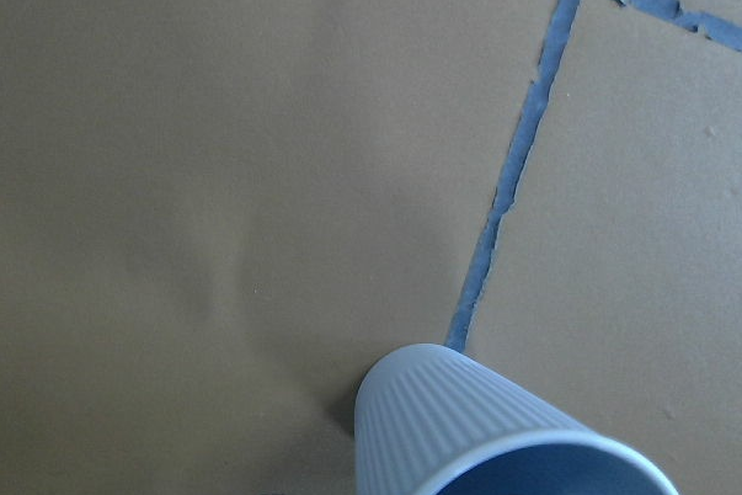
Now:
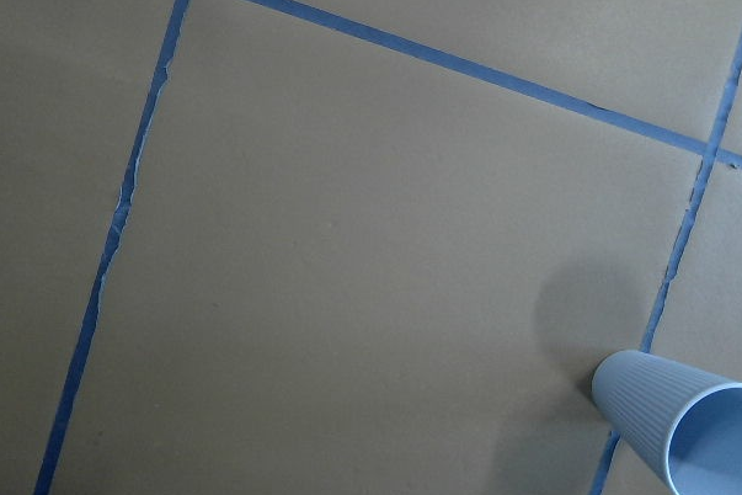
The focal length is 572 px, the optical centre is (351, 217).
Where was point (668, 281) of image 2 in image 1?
[498, 215]
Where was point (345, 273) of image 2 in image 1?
out of view
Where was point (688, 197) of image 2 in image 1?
[536, 58]
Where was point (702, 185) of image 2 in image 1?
[560, 35]
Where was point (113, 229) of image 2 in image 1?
out of view
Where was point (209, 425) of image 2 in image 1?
out of view
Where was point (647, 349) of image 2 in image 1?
[460, 341]
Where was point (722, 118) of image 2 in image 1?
out of view
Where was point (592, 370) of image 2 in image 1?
[359, 379]
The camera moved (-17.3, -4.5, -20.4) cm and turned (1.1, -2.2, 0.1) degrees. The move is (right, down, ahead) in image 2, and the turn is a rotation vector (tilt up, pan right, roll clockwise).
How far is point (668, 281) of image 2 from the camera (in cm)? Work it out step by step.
In image 1: (498, 215)
Lens distortion: small
Without the rotation = (498, 215) rotated by (-1.1, 2.2, -0.1) degrees = (522, 226)
Parallax in x = 522 - 668 = -146 px
Pixels from centre = 522 - 351 = 171 px
Depth = (focal length · move right - pixels from centre · move ahead) / parallax = (572 · (-17.3) - 171 · (-20.4)) / (-146) = (-9895.6 - (-3488.4)) / (-146) = -6407.2 / (-146) = 43.9 cm
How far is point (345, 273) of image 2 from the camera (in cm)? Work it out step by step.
In image 1: out of view, so can't triangulate
Depth by eye ≈ 41.1 cm
